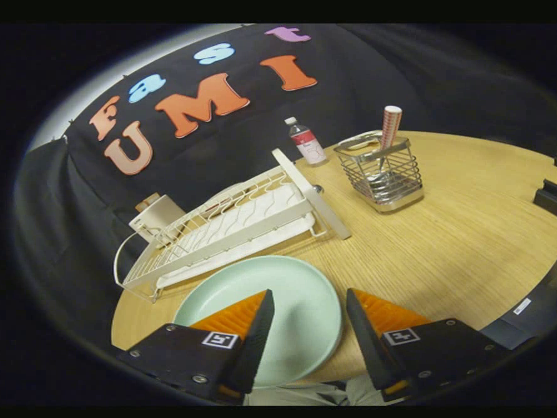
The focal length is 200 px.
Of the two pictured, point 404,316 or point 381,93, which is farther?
point 381,93

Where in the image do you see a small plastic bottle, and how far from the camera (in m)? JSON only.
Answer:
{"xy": [305, 141], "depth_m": 0.558}

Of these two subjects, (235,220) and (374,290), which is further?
(235,220)

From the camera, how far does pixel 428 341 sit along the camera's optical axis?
0.168ft

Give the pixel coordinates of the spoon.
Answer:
(386, 137)

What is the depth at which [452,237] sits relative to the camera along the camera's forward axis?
6.23 inches

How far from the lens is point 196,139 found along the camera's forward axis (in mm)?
781

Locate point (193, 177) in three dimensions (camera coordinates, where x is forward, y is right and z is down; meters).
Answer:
(0.864, -0.385, -0.169)

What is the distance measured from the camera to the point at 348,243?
243mm

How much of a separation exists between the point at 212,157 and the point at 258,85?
400mm

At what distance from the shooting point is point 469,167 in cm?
23.1

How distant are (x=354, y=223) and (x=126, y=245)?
1.142 metres

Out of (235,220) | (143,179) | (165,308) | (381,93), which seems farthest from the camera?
(143,179)

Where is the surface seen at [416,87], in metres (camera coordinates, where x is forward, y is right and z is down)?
(0.602, 0.597, -0.665)

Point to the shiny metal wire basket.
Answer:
[384,174]

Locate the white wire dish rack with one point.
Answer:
(227, 230)

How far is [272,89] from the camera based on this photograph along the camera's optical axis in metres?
0.702

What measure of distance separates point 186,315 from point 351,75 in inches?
39.62

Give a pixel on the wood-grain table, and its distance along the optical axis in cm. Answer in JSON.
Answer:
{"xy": [458, 240], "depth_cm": 15.0}

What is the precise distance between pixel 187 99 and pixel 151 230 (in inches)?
24.56

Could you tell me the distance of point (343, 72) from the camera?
65.9 centimetres

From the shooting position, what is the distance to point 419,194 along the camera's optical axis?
0.753ft
